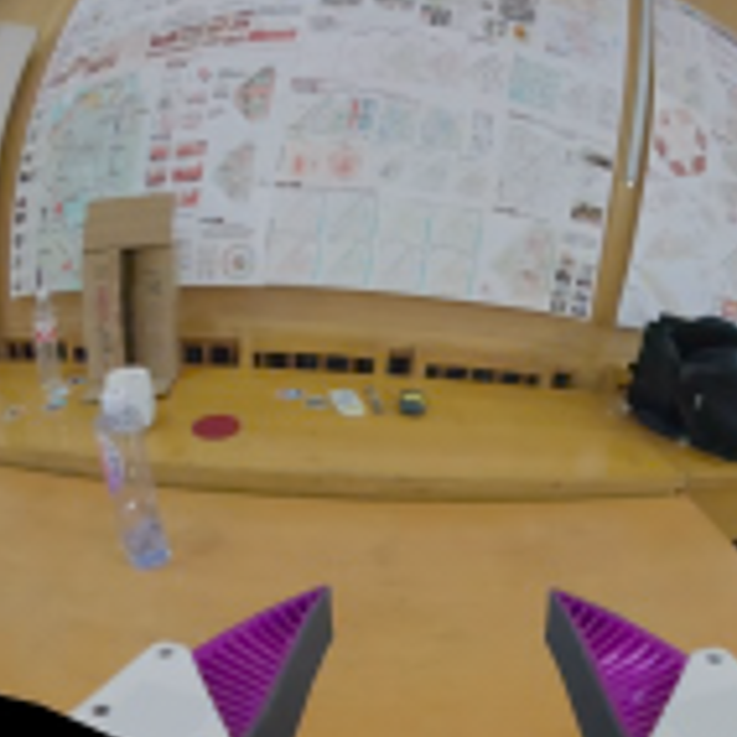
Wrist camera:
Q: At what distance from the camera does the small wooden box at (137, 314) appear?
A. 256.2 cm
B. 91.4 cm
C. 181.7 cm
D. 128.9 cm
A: B
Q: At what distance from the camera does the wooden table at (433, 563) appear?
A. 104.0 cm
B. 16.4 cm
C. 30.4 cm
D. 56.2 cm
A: D
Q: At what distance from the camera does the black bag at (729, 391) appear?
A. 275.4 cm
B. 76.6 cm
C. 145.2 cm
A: B
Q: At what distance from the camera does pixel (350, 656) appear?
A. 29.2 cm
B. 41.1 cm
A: B
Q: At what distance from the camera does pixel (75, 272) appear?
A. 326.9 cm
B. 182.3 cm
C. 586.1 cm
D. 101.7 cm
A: D
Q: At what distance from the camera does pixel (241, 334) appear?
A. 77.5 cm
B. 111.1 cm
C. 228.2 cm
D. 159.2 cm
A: B
